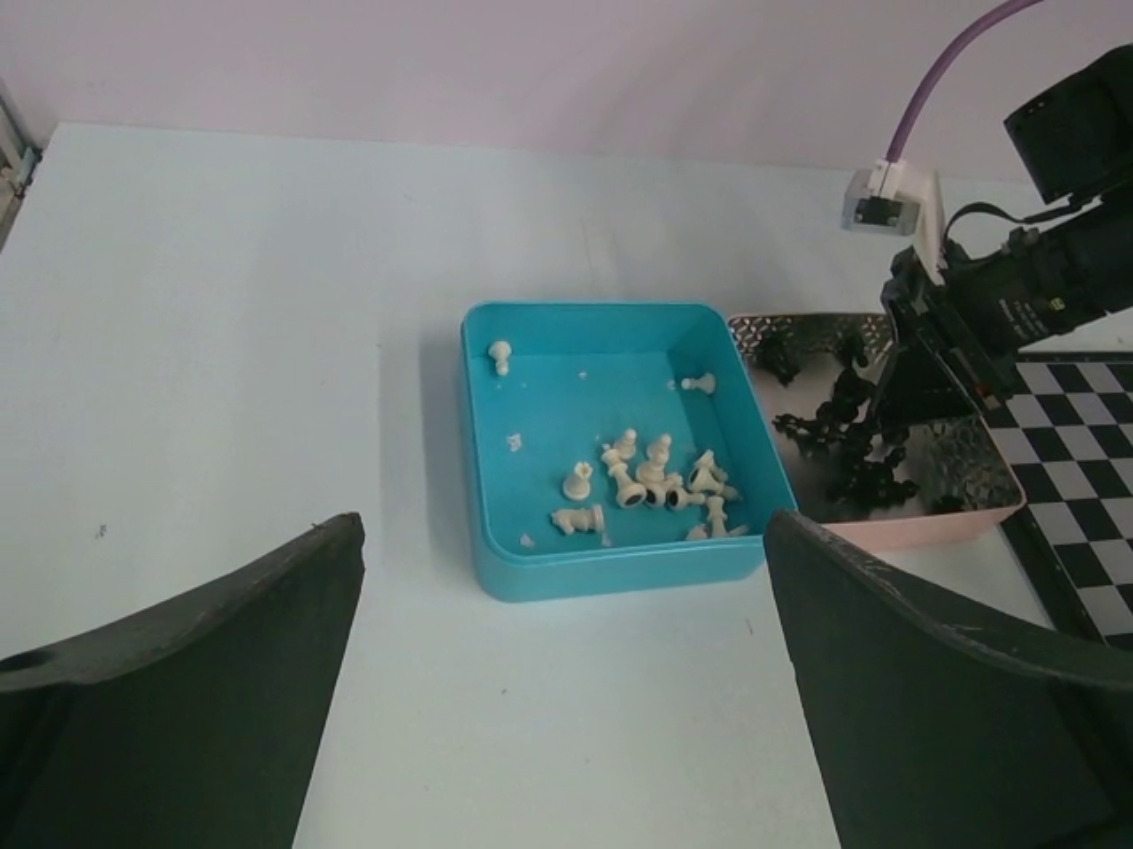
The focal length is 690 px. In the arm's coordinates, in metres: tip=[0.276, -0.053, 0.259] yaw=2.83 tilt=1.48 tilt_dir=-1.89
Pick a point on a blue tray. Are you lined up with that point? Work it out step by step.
Blue tray: pixel (595, 372)
Going straight down, the gripper lands at: (491, 741)
Gap right in the image ≈ 0.059 m
Gap up in the image ≈ 0.252 m
Image right, in the arm's axes = (cos(yaw), sin(yaw)) = (cos(2.83), sin(2.83)) = (-0.952, 0.307)
Image up, in the arm's axes = (-sin(yaw), cos(yaw)) = (-0.307, -0.952)
Move = gap right · image right + gap up · image up = 0.059 · (-0.952, 0.307) + 0.252 · (-0.307, -0.952) = (-0.134, -0.222) m
Target = tip + move = (0.276, -0.053) + (-0.134, -0.222) = (0.142, -0.275) m
Length of the move = √((-0.134)² + (-0.222)²) = 0.259 m
Lined up (within 0.02 m)? 0.259 ≥ 0.02, so no
